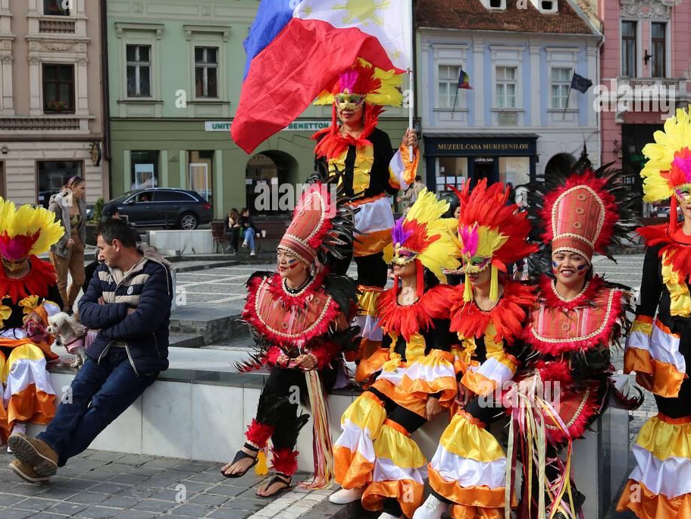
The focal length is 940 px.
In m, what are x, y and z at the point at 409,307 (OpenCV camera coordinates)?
(0.35, 0.26, 5.14)

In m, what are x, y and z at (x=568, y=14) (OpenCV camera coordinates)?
(8.40, -9.25, 35.60)

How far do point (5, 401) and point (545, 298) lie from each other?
3.80 metres

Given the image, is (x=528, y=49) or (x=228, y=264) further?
(x=528, y=49)

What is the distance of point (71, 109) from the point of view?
31.1 m

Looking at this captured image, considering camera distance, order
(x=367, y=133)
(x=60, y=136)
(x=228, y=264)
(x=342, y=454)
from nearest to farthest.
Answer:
(x=342, y=454), (x=367, y=133), (x=228, y=264), (x=60, y=136)

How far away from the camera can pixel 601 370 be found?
4712 millimetres

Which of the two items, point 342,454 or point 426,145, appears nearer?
point 342,454

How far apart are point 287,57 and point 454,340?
2919 mm

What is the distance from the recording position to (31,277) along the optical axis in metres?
6.76

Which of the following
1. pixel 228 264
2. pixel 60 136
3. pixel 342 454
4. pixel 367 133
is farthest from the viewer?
pixel 60 136

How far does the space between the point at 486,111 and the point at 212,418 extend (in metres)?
29.7

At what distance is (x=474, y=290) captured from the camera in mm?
4999

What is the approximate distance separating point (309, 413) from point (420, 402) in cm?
85

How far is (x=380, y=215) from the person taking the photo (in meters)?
6.16

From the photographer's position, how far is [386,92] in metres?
6.46

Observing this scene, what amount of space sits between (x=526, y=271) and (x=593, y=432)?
128cm

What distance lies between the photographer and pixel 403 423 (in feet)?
16.5

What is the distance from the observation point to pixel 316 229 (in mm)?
5457

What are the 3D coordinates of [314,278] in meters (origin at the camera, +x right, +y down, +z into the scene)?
(-0.18, 0.11, 5.54)

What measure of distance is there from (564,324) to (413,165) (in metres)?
1.83

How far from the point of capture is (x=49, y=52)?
3062 cm

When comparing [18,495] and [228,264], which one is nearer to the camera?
[18,495]
